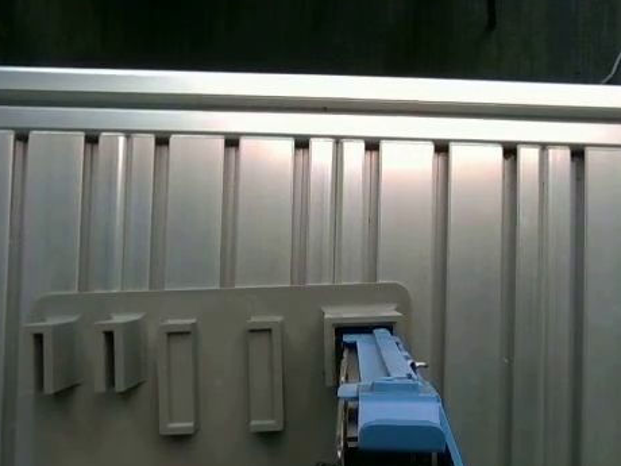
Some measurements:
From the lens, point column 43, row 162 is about 31.1 cm away.
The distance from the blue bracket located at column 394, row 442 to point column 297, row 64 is 112.8 cm.
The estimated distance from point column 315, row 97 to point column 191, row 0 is 101.0 cm.
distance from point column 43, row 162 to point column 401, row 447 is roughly 27.5 cm
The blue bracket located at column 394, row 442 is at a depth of 10.8 cm.
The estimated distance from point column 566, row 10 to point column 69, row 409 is 123.3 cm.
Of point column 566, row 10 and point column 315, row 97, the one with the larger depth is point column 566, row 10.
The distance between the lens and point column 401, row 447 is 10.8 cm.
